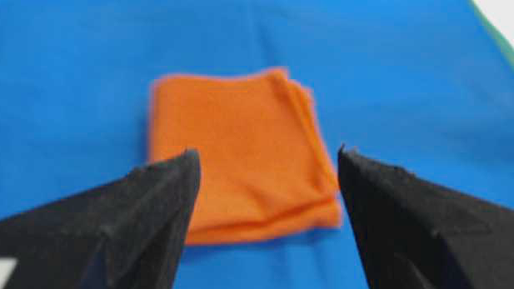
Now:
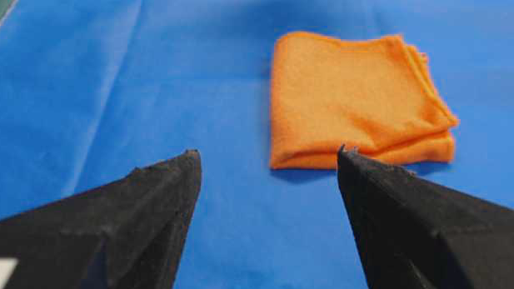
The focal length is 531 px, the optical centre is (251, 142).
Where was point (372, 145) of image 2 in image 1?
[260, 215]
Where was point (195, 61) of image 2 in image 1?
[65, 107]
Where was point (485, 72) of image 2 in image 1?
[370, 106]
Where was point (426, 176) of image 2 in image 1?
[314, 243]
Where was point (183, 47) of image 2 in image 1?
[51, 88]
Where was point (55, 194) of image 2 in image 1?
out of view
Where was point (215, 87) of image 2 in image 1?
[90, 143]
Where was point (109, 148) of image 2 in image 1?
out of view
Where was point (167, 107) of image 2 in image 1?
[38, 173]
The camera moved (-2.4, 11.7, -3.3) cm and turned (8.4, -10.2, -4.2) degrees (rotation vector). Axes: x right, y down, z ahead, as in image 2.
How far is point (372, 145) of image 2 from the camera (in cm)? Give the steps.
Match in image 1: (260, 215)
Lens distortion: small
With the camera's turn undone = (260, 215) rotated by (-8.4, 10.2, 4.2) degrees = (349, 303)
Disparity in y = 303 - 145 = 158 px
Pixels from centre = 303 - 142 = 161 px
Depth = (focal length × move down - pixels from centre × move ahead) / disparity = (531 × 11.7 - 161 × (-3.3)) / 158 = (6212.7 - (-531.3)) / 158 = 6744 / 158 = 42.7 cm
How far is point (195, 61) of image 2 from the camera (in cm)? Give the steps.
Match in image 1: (65, 107)
Lens distortion: small
With the camera's turn undone = (65, 107) rotated by (-8.4, 10.2, 4.2) degrees = (166, 175)
Disparity in y = 175 - 61 = 114 px
Pixels from centre = 175 - 142 = 33 px
Depth = (focal length × move down - pixels from centre × move ahead) / disparity = (531 × 11.7 - 33 × (-3.3)) / 114 = (6212.7 - (-108.9)) / 114 = 6321.6 / 114 = 55.5 cm
